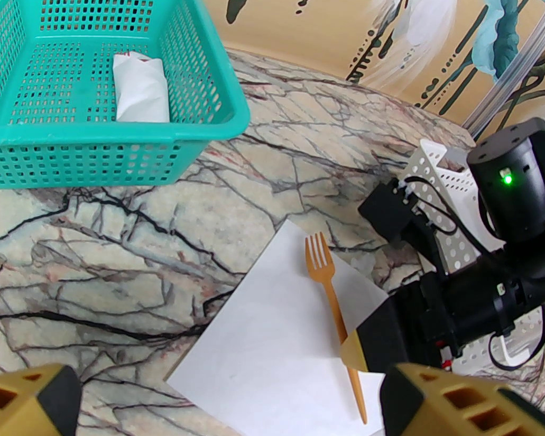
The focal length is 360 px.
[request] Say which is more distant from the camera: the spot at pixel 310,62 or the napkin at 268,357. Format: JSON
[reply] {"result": "spot at pixel 310,62"}
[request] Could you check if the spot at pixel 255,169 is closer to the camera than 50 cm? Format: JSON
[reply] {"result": true}
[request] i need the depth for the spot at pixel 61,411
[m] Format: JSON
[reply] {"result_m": 0.073}
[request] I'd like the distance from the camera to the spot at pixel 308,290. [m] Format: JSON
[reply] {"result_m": 0.316}
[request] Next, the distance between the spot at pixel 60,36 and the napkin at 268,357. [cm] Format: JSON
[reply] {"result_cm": 48.2}
